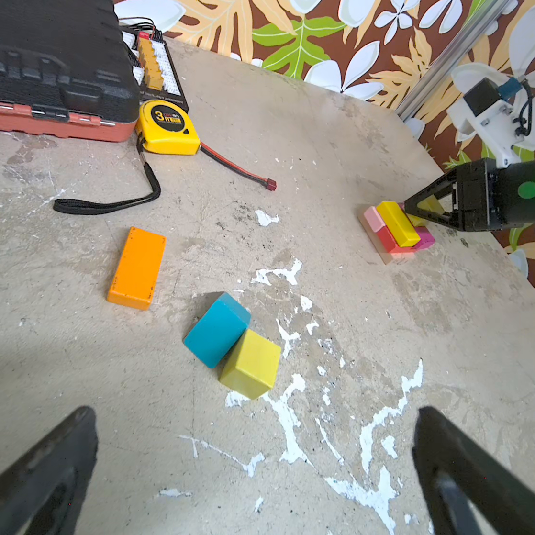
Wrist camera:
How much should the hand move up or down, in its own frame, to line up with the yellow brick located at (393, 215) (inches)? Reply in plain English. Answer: The up/down offset of the yellow brick located at (393, 215) from the tool axis, in the end effector's frame, is 2.4 inches down.
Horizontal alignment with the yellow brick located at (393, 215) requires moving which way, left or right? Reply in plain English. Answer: Relative to the end effector, the yellow brick located at (393, 215) falls on the right.
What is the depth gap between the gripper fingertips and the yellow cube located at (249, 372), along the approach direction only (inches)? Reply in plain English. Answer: Moving straight along its axis, the tool tip reaches the level of the yellow cube located at (249, 372) after 3.7 inches.
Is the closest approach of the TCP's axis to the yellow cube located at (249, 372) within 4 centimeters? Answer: No
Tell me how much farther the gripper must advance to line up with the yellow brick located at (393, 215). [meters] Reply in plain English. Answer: Ignoring sideways offset, the yellow brick located at (393, 215) is ahead of the fingertips along the gripper's axis by 0.309 meters.
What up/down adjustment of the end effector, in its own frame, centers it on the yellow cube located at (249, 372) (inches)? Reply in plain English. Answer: In the gripper's own frame, the vertical correction needed to align with the yellow cube located at (249, 372) is 3.1 inches down.
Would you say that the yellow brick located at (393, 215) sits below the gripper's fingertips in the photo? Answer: No.
